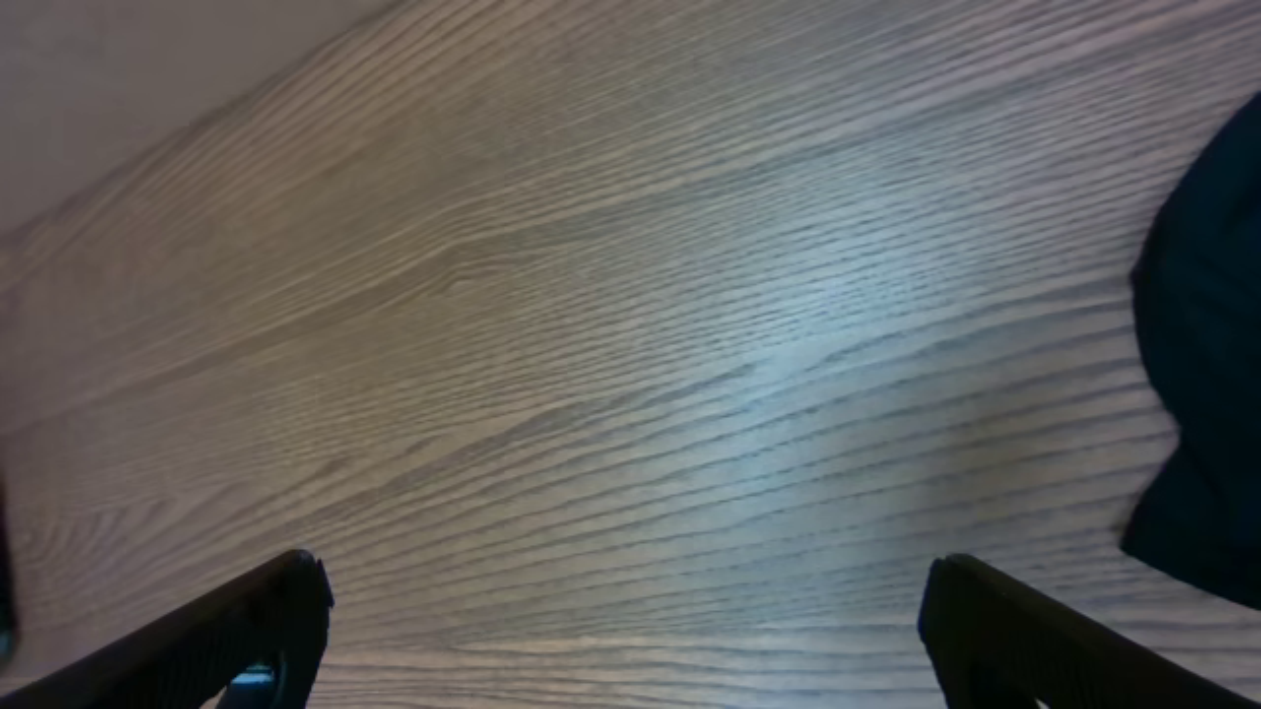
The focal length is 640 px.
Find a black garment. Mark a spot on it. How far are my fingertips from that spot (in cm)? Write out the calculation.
Where the fingertips would meet: at (623, 586), depth ≈ 9.5 cm
Black garment: at (1193, 532), depth ≈ 23.0 cm
Forward = object depth − fingertip depth = 23.0 − 9.5 = 13.5 cm
Right of the fingertips ≈ 20.7 cm
Down from the fingertips ≈ 3.1 cm
Distance = √(forward² + right² + down²) = √(13.5² + 20.7² + 3.1²) = 24.9 cm
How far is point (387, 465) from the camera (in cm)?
38.5
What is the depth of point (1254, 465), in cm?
22.0
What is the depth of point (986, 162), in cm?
25.9
